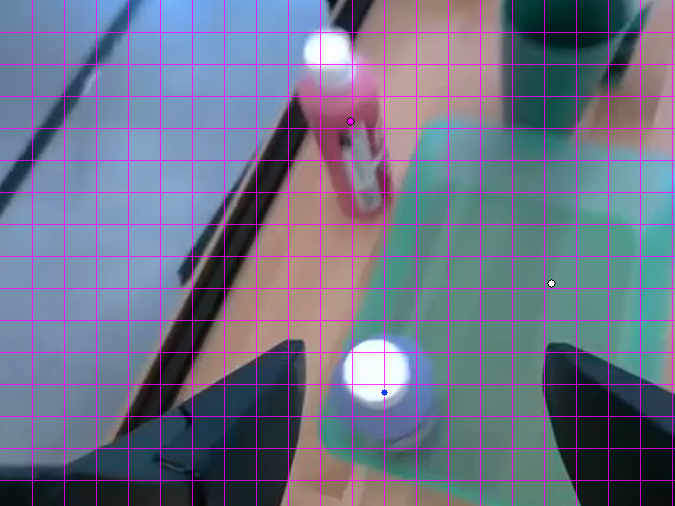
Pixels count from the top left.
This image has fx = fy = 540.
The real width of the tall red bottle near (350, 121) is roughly 4cm.
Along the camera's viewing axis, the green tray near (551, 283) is 41cm out.
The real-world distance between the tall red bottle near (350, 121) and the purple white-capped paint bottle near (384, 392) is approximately 18cm.
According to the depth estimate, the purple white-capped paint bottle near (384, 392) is 23cm from the camera.
